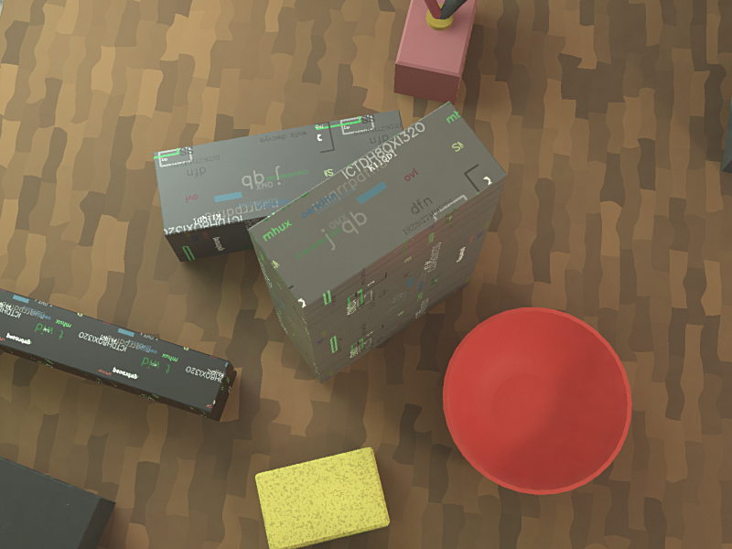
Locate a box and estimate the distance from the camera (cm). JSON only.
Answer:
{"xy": [380, 240], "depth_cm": 56.5}

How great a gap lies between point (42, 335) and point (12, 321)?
0.026 m

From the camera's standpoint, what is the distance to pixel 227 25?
86.3 centimetres

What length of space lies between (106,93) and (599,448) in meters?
0.498

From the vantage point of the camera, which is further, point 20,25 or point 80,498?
point 20,25

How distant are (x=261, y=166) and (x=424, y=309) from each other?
0.549 ft

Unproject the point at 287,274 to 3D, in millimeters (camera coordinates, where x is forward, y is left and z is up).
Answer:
(559, 44, 0)

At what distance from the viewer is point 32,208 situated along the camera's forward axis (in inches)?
32.03

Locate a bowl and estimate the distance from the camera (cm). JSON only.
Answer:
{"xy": [537, 401], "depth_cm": 76.3}

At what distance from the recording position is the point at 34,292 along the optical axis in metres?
0.793

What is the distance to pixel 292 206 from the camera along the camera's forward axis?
571mm

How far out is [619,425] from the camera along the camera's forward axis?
718 millimetres

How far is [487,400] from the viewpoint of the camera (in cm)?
76.2

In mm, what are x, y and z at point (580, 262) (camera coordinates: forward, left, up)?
(800, -173, 10)

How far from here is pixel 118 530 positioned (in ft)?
2.424

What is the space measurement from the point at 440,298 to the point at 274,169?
6.40 inches

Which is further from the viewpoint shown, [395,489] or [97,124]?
[97,124]

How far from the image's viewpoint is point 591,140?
2.726 feet

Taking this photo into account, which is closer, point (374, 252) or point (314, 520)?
point (374, 252)
